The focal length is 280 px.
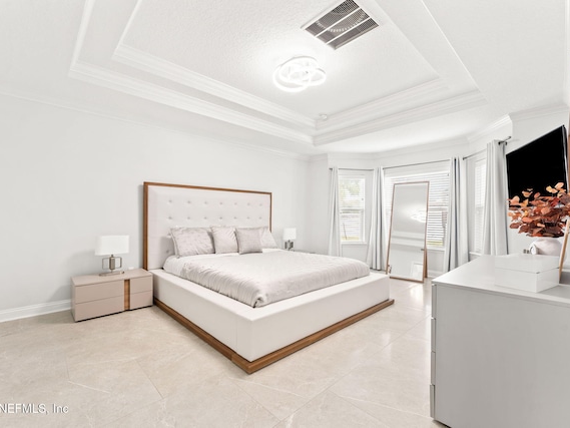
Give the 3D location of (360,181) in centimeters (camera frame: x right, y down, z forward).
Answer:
(164, -71, 624)

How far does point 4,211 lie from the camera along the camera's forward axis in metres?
2.94

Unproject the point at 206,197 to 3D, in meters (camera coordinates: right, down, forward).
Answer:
(-1.25, -0.26, 4.48)

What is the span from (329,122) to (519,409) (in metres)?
4.17

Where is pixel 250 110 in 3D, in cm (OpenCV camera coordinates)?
(-49, -146, 397)

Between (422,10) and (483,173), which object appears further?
(483,173)

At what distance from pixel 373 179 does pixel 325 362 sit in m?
4.57

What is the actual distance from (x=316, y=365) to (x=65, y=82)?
144 inches

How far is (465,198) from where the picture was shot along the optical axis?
483 centimetres

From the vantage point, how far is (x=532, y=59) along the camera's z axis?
8.04ft

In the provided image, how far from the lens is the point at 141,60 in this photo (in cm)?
284

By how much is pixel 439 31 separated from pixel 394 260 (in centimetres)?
415

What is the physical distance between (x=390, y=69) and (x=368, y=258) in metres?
3.93

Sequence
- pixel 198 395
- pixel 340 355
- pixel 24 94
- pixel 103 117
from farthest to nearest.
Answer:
pixel 103 117 → pixel 24 94 → pixel 340 355 → pixel 198 395

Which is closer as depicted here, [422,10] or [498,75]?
[422,10]

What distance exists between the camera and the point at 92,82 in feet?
9.40

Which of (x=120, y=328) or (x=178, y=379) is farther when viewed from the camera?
(x=120, y=328)

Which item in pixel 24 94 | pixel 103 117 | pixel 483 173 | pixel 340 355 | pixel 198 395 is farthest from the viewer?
pixel 483 173

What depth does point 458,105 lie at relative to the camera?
3515 millimetres

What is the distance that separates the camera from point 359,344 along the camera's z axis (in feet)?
8.69

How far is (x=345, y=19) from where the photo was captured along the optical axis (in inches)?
92.5

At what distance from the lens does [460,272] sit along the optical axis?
6.27 feet

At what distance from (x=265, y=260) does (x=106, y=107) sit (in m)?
2.78
